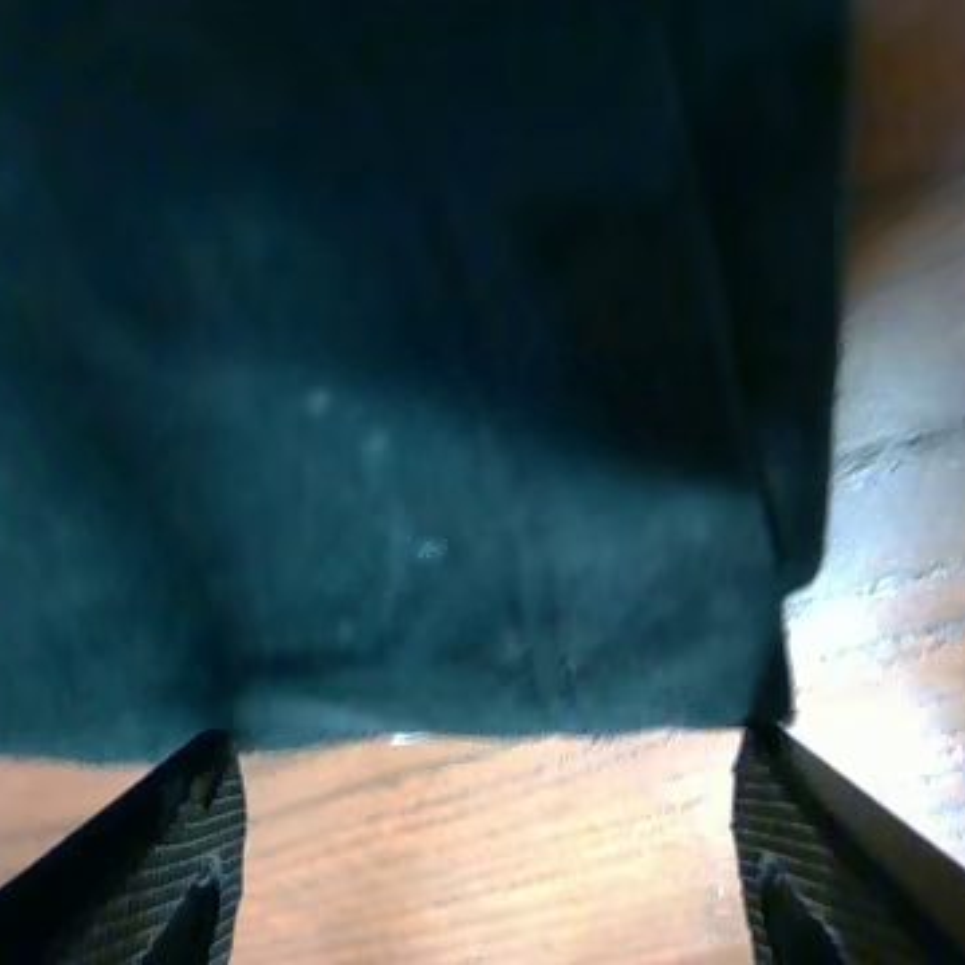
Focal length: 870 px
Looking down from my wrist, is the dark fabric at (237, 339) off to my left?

Yes

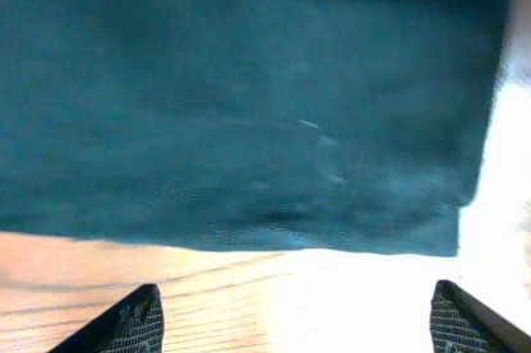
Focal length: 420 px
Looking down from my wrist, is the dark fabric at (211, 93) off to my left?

Yes

